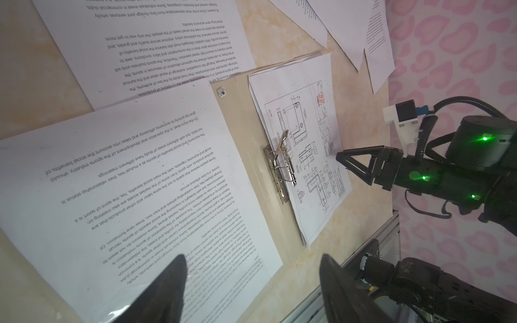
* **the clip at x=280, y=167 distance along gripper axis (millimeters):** 204
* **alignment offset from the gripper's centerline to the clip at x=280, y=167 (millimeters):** right by 50 and down by 57
